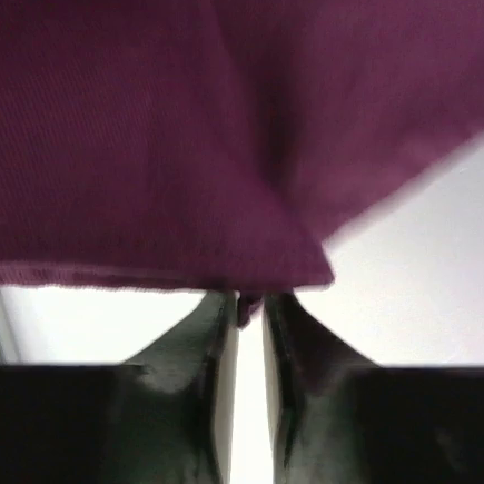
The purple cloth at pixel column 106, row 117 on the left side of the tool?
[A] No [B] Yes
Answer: [B] Yes
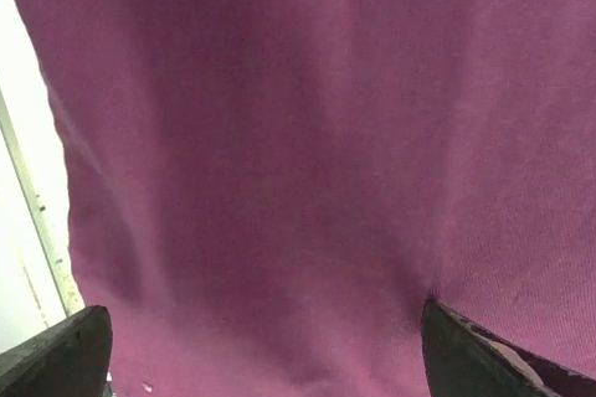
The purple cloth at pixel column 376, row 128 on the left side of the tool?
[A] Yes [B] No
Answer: [B] No
